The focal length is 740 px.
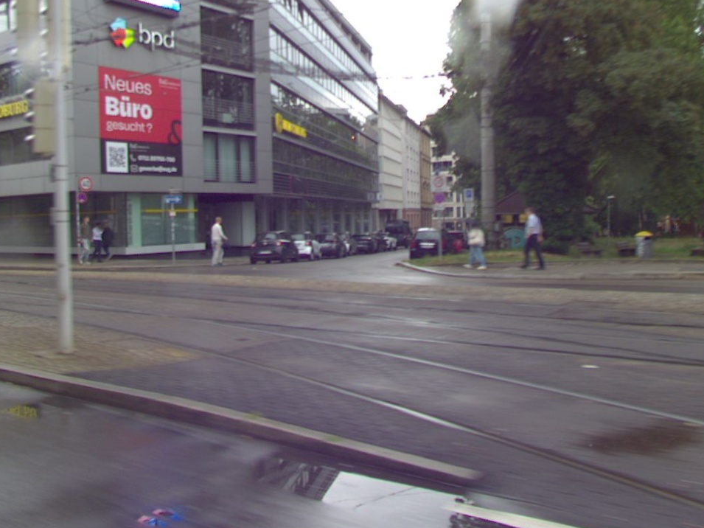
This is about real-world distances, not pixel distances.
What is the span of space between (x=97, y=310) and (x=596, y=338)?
958 cm

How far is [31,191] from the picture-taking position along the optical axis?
31.8 metres

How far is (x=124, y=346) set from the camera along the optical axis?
10.1 metres

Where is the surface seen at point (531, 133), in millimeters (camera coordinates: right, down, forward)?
(6534, -4627, 26978)

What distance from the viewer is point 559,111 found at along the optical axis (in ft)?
90.9

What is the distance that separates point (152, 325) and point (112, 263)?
68.2ft

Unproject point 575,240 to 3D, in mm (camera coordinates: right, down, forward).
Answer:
(8491, -882, 28563)

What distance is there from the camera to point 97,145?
30.6 m

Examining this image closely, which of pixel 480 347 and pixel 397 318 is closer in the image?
pixel 480 347

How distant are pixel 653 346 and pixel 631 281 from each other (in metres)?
11.0

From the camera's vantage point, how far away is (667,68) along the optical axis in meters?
23.1

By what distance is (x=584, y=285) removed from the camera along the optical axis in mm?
20297

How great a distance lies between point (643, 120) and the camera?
83.1 feet

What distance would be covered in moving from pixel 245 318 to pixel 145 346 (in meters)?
3.30

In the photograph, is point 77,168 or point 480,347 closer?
point 480,347

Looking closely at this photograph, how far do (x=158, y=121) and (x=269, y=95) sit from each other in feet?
26.7

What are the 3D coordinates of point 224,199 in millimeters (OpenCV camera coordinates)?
(-6449, -3177, 36689)

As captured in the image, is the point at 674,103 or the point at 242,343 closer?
the point at 242,343

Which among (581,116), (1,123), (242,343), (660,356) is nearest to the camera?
(660,356)

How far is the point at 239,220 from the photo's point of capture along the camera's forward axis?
4005cm

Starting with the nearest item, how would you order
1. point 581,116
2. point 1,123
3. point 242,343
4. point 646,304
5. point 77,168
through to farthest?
1. point 242,343
2. point 646,304
3. point 581,116
4. point 77,168
5. point 1,123

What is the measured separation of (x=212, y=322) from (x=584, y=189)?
65.2 feet

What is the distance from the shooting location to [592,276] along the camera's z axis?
2131 centimetres
